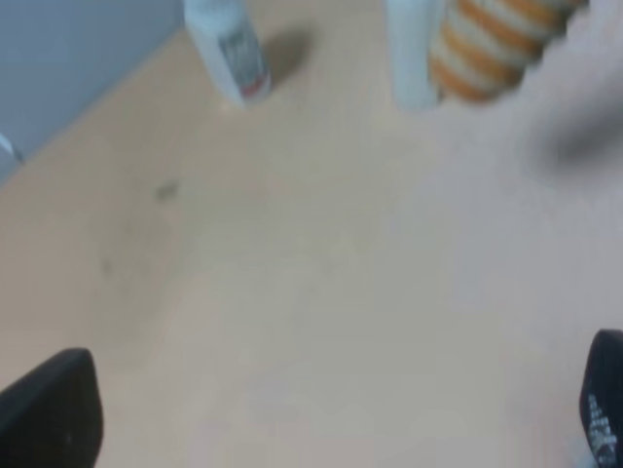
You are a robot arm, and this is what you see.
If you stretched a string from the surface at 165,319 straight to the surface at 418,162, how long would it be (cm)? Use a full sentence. The distance of the surface at 165,319 from the surface at 418,162 is about 27.5 cm.
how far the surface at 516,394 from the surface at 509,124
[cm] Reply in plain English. Straight-line distance, the surface at 516,394 to the surface at 509,124: 26.4 cm.
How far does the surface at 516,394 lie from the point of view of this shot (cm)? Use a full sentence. As far as I can tell, the surface at 516,394 is 43.5 cm from the camera.
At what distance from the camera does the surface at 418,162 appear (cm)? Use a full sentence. The distance from the camera to the surface at 418,162 comes out to 56.7 cm.
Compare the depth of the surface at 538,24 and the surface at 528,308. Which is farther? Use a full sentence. Given the surface at 538,24 and the surface at 528,308, the farther one from the lens is the surface at 528,308.
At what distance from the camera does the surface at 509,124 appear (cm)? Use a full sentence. From the lens, the surface at 509,124 is about 57.1 cm away.
